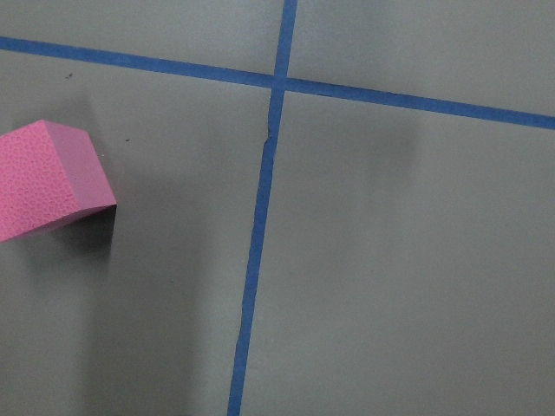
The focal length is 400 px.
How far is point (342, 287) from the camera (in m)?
0.32
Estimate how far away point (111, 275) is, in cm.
31.2
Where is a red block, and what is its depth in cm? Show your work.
Pixel: (44, 177)
Endpoints: (28, 124), (58, 223)
Apparent size = √((58 - 28)² + (223 - 124)²) = 103 px
True size ≈ 6.3 cm
Depth = focal length · true size / apparent size = 400 · 6.3 / 103 = 24.5 cm
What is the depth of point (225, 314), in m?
0.32
